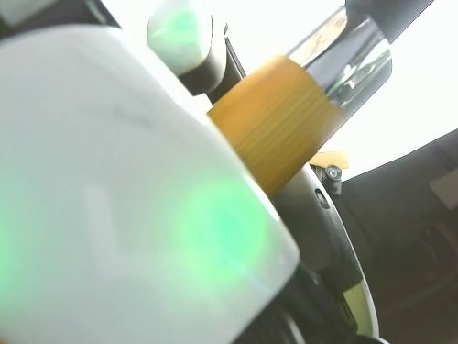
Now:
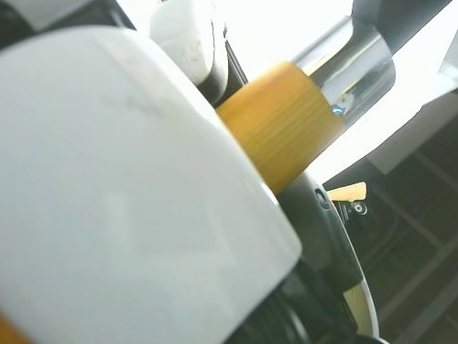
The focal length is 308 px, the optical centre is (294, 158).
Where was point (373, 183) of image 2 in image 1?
[436, 219]
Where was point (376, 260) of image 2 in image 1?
[426, 301]
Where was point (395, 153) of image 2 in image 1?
out of view
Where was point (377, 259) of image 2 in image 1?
[429, 301]
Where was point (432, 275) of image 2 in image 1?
out of view
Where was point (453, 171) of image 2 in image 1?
out of view
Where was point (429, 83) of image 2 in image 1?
out of view
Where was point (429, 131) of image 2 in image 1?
out of view
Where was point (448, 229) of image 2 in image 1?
out of view
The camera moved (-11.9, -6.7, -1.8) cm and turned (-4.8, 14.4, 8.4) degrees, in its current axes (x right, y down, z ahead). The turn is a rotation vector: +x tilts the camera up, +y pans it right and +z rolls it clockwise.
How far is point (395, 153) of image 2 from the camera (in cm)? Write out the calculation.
Match in image 1: out of view, so can't triangulate
Depth ≈ 201.2 cm
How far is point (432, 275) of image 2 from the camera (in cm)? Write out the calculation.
Match in image 1: out of view, so can't triangulate
Depth ≈ 189.8 cm
